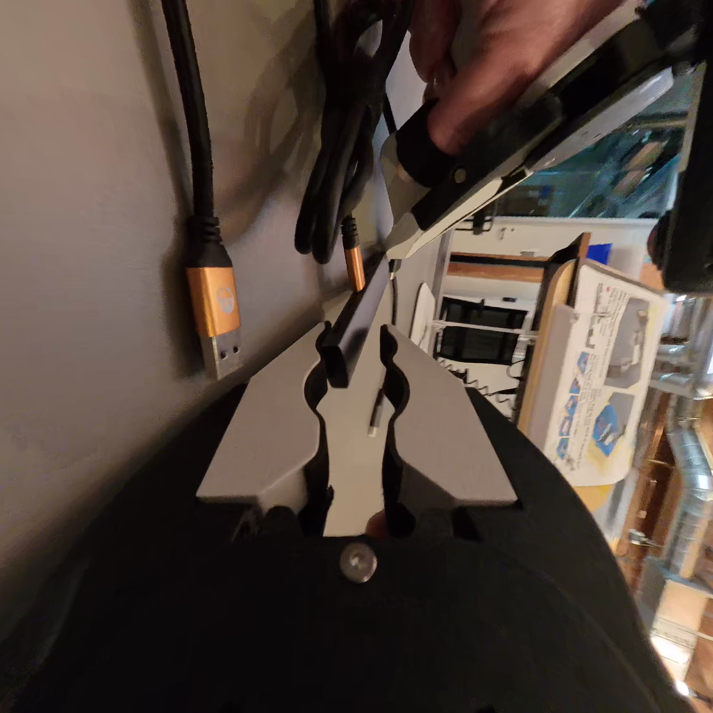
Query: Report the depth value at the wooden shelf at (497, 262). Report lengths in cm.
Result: The wooden shelf at (497, 262) sits about 186.9 centimeters away.
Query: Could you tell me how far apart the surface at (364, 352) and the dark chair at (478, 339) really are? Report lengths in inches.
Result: My estimate is 87.3 inches.
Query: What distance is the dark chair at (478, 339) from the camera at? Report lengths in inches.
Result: 88.4 inches from the camera.
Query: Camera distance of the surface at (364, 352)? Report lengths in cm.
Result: It's about 22.6 centimeters away.
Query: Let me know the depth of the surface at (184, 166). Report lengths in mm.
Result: Its depth is about 73 millimeters.
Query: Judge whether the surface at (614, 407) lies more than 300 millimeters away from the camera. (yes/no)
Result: yes
